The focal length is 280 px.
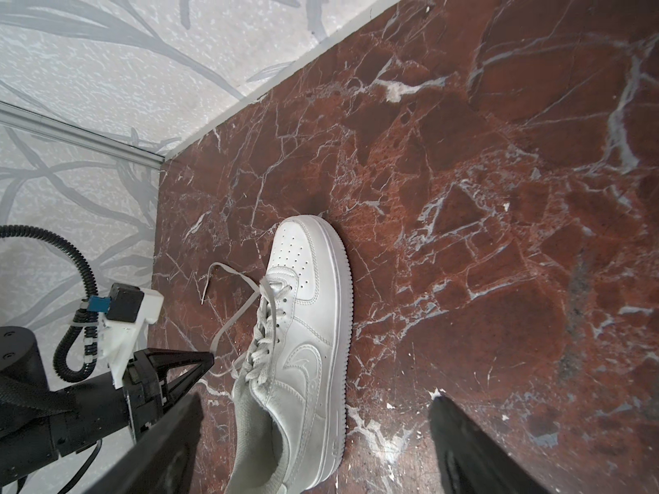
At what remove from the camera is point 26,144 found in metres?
0.57

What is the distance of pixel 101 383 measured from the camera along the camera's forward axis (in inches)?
10.44

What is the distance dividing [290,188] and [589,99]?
12.28 inches

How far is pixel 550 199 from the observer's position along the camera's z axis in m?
0.23

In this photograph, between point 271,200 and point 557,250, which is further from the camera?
point 271,200

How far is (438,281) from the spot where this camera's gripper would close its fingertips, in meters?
0.21

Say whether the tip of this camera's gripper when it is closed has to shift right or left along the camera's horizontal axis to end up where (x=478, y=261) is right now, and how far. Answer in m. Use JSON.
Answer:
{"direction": "right", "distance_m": 0.136}

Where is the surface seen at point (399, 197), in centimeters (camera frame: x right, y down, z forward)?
(7.3, -4.9, 30.2)

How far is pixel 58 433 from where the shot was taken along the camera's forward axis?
0.752 feet

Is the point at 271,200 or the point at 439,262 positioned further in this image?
the point at 271,200

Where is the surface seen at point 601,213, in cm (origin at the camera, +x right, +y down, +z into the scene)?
(19.0, -2.2, 20.9)

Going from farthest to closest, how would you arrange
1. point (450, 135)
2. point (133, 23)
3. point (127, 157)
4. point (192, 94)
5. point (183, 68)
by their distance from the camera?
point (127, 157)
point (192, 94)
point (183, 68)
point (133, 23)
point (450, 135)

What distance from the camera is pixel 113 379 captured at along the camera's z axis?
26.4 centimetres

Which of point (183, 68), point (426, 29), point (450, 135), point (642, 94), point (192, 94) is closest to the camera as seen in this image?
point (642, 94)

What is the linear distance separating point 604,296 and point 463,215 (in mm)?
107

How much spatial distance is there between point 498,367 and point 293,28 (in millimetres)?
464

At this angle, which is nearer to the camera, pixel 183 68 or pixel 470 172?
pixel 470 172

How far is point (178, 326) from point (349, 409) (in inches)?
17.20

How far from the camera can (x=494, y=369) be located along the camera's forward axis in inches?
9.31

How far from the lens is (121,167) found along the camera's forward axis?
70.9cm

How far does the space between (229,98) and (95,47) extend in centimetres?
21.3

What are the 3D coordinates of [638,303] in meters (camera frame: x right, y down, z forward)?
(0.200, 0.034, 0.194)

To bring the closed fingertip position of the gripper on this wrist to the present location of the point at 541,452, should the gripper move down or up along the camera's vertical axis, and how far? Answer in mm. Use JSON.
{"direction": "down", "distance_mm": 90}

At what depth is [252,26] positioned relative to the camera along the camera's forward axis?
15.72 inches

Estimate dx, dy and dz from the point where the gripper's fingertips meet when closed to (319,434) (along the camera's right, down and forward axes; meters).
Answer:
(-0.003, 0.124, 0.183)

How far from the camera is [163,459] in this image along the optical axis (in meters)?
0.07

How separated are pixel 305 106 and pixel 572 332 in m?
0.38
